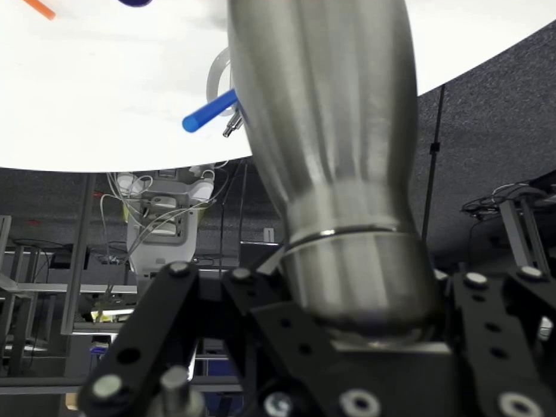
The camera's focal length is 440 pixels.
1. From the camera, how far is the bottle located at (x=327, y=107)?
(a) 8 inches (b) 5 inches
b
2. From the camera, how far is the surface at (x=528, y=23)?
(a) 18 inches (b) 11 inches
a
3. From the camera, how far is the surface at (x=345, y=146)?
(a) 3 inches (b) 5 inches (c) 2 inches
b
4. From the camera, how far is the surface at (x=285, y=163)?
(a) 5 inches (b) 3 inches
a
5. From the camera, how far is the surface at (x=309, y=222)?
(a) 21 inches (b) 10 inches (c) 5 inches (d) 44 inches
c
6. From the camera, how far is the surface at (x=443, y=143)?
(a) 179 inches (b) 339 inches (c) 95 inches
c
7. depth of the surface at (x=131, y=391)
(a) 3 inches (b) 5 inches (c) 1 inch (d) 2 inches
a
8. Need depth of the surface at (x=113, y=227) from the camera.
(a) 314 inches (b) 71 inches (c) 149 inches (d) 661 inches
c
